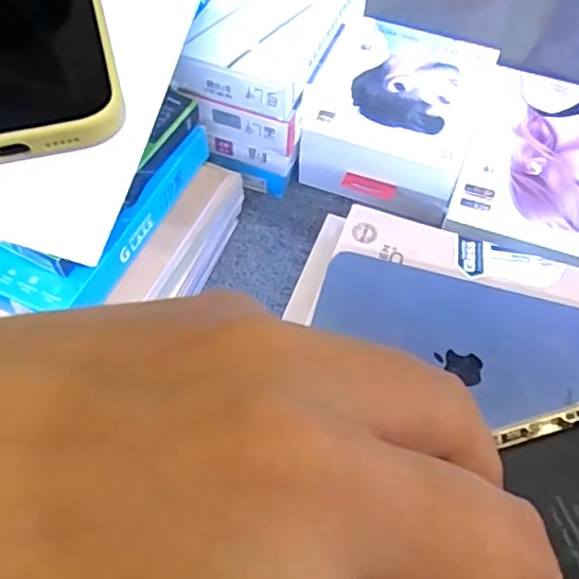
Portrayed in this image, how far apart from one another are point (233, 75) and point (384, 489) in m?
0.424

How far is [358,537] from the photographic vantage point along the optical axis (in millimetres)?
69

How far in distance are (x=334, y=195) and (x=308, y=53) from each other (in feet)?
0.398

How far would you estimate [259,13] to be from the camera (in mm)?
494

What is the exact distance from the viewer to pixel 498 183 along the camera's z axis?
0.489 meters

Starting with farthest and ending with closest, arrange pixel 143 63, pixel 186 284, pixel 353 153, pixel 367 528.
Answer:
pixel 353 153 > pixel 186 284 > pixel 143 63 > pixel 367 528

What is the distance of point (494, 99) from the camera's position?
53.0 centimetres

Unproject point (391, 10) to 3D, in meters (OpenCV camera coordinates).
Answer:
(0.101, -0.277, 0.585)

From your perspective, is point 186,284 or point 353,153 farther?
point 353,153

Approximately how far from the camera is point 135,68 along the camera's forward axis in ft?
1.328

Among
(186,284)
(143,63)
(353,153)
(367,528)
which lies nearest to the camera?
(367,528)

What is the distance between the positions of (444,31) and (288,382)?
592 millimetres

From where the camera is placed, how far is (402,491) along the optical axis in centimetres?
7.4

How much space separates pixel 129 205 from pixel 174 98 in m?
0.099

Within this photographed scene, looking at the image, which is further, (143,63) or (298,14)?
(298,14)

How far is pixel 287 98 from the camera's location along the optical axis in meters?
0.451

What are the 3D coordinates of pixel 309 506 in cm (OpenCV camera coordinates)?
(0.2, 2.4, 6.6)

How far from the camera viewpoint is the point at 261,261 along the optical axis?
51.0 centimetres

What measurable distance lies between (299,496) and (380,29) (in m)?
0.579

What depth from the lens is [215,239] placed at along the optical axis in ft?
1.606

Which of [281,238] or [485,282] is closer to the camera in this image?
[485,282]

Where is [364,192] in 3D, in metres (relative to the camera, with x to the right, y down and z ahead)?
(0.066, -0.085, 0.518)

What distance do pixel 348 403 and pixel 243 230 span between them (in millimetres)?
446
